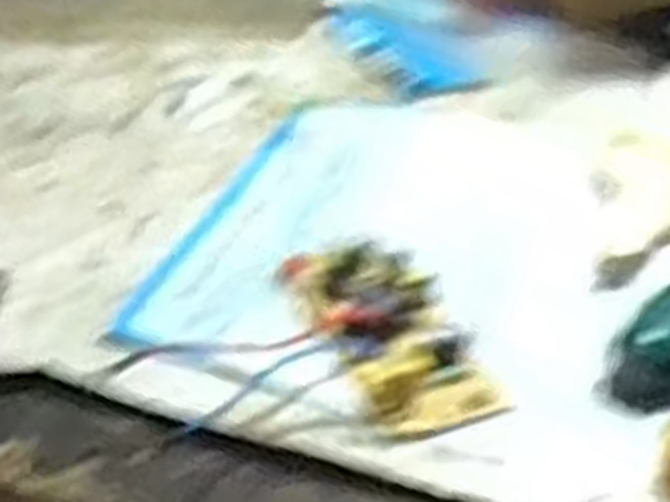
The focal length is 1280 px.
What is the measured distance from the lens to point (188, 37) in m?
0.720

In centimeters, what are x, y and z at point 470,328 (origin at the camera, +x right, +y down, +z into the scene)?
(5.2, 3.0, 50.5)

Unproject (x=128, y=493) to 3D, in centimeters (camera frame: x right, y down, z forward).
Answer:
(-7.2, 8.4, 44.1)

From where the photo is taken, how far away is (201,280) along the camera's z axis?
1.741 ft

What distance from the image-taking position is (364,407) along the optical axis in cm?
47.4

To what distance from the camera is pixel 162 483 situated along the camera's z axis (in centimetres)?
44.3

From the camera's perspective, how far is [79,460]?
0.450 meters

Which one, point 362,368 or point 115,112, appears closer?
point 362,368

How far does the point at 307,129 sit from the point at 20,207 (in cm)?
14.5

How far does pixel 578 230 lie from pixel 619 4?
0.195 m

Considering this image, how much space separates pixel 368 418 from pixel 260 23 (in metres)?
0.335

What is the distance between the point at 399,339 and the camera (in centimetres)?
49.8

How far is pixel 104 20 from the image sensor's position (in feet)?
2.378

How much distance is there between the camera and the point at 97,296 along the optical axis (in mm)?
523

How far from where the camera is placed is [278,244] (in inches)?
21.84

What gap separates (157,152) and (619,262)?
0.220 m

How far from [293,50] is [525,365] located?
0.274 m

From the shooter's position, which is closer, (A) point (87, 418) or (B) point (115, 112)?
(A) point (87, 418)

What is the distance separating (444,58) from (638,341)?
246 millimetres

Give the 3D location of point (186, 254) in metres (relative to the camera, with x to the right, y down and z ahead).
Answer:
(-0.064, 0.001, 0.546)
